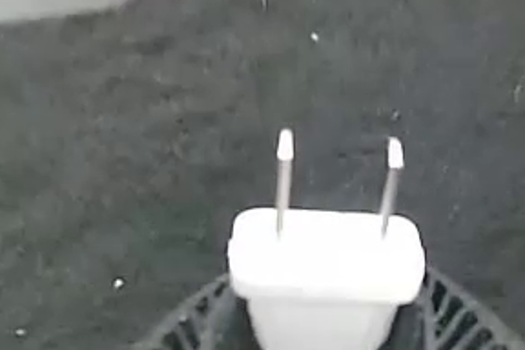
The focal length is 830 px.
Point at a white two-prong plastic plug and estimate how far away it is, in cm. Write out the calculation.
Pixel: (327, 256)
Opposite edges: (248, 307), (423, 269)
Size in pixels = √((423 − 248)² + (307 − 269)²) = 179 px
True size ≈ 2.4 cm
Distance from the camera = focal length × true size ÷ size in pixels = 830 × 2.4 ÷ 179 = 11.1 cm
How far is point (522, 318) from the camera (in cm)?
17.1
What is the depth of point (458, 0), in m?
0.196
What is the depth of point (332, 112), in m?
0.180
